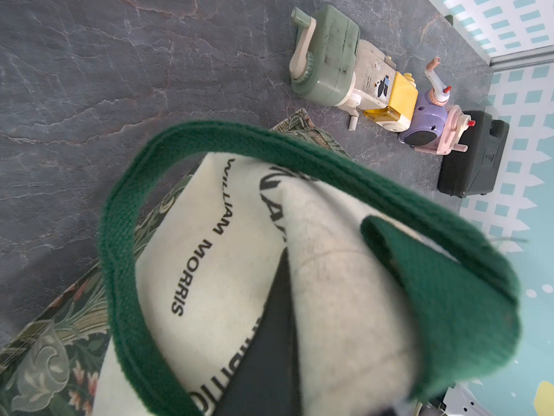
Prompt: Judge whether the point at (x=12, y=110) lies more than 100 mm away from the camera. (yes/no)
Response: yes

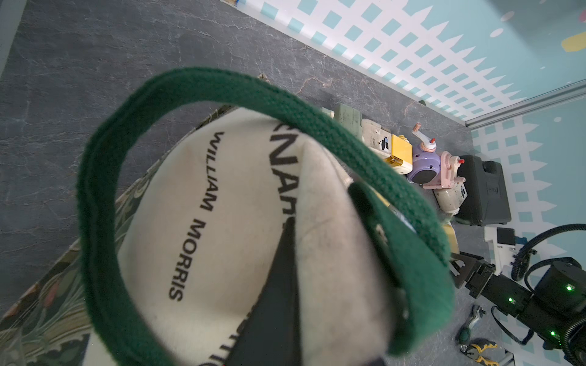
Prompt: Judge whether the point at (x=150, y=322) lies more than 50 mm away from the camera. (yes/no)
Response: yes

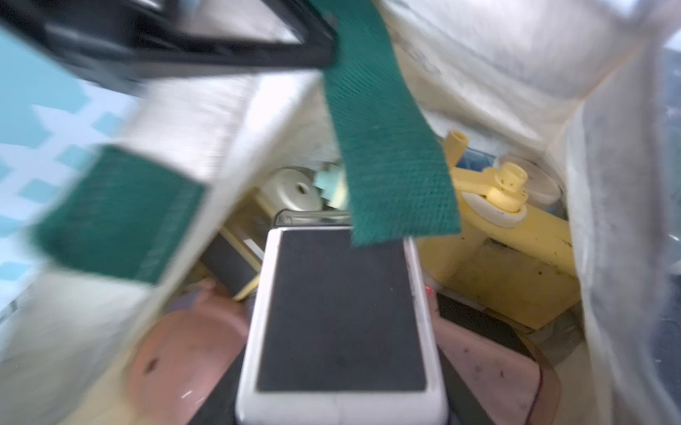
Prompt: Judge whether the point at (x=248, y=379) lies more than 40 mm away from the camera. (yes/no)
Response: yes

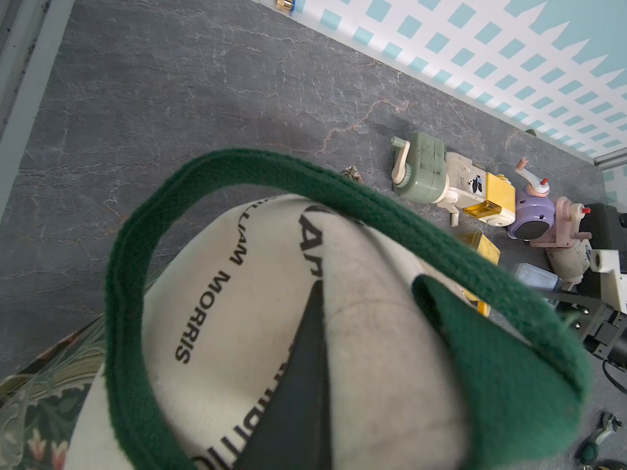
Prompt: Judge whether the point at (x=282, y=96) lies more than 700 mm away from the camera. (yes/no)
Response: no

